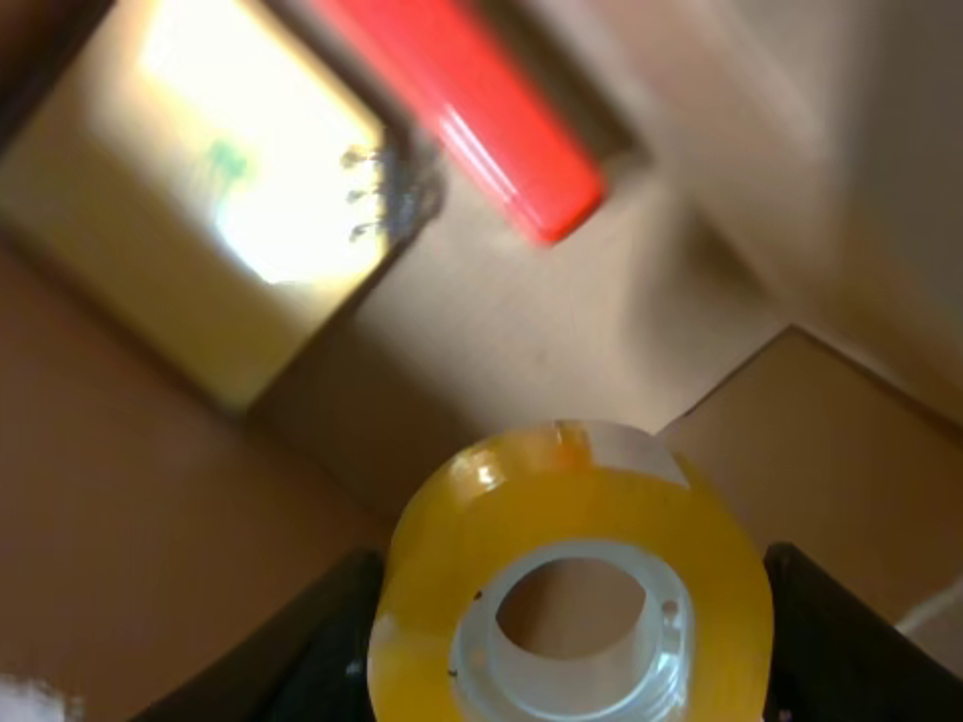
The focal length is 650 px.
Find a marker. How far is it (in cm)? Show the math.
Location: (478, 111)
Edge pixels: (430, 127), (509, 57)
Apparent span = √((509 − 430)² + (127 − 57)²) = 106 px
Real span ≈ 2.1 cm
Depth = focal length × real span ÷ apparent span = 650 × 2.1 ÷ 106 = 12.9 cm
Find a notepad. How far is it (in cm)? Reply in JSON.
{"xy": [207, 201], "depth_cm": 15.6}
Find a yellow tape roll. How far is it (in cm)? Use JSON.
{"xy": [568, 542], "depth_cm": 7.9}
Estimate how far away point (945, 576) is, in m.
0.099
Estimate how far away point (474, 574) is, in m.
0.077
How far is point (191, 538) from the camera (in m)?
0.137
